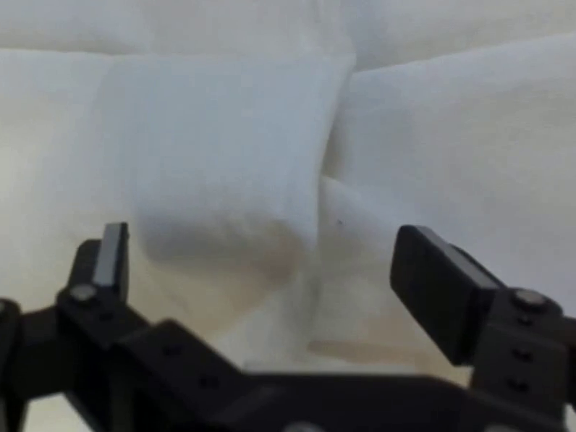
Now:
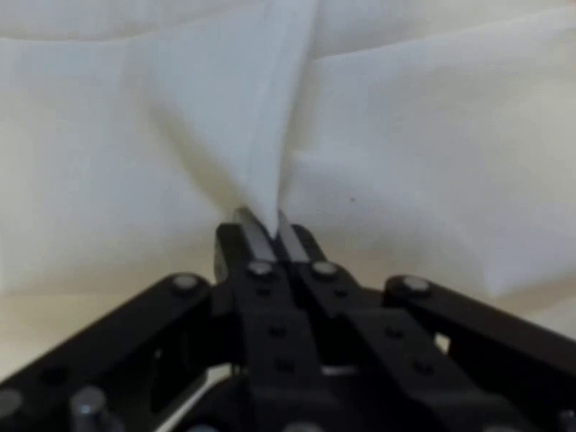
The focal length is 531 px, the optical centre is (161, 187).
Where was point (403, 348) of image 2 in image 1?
on the gripper
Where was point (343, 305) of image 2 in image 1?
on the gripper
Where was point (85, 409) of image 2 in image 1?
on the gripper
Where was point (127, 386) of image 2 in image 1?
on the gripper
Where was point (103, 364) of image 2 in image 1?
on the gripper
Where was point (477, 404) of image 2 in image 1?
on the gripper
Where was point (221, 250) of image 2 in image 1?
moved
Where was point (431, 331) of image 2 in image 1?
on the gripper
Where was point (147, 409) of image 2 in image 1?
on the gripper
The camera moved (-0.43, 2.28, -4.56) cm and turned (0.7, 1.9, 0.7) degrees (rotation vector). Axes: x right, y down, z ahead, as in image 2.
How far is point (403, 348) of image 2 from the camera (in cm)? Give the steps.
Match in image 1: it moves with the camera, so can't triangulate
Estimated depth ≈ 9.5 cm
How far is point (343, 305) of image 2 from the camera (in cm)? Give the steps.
Match in image 1: it moves with the camera, so can't triangulate
Estimated depth ≈ 11.5 cm
